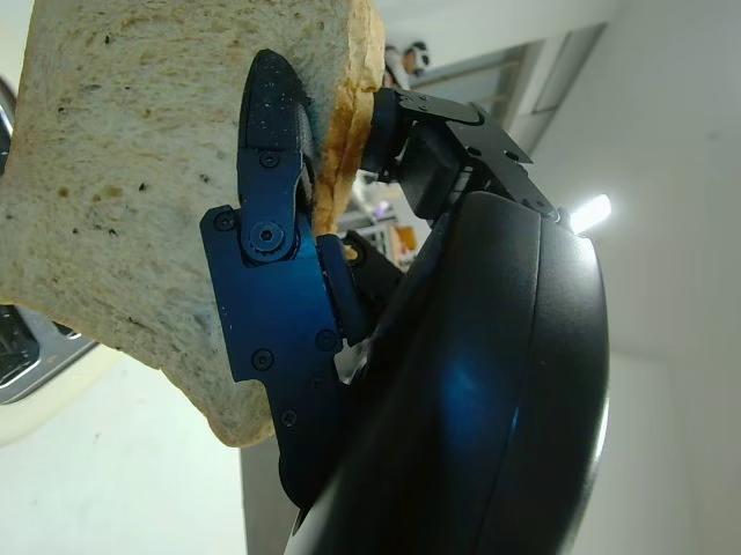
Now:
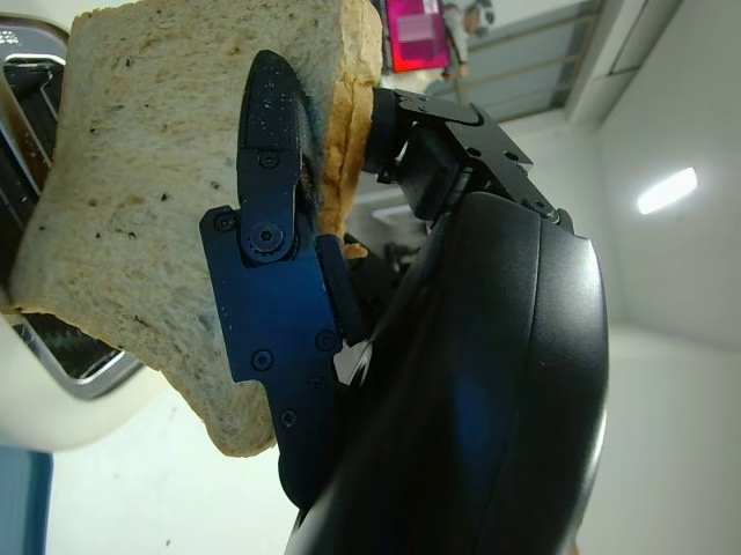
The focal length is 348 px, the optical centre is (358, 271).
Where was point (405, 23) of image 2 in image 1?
hidden
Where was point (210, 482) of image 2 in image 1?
[139, 511]
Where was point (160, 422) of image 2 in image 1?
[84, 449]
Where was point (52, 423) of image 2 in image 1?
out of view
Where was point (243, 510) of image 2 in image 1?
[177, 540]
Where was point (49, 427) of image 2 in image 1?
out of view
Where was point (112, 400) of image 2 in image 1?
[27, 407]
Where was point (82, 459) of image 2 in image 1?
[1, 486]
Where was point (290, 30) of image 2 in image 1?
moved
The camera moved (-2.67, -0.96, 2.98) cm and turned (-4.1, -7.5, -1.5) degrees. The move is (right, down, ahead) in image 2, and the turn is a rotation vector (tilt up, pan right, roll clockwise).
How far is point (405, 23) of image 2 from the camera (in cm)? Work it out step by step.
In image 1: hidden, so can't triangulate
Depth by eye ~ 132.0 cm
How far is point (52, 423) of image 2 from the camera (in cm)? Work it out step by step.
In image 1: out of view, so can't triangulate
Depth by eye ~ 13.2 cm
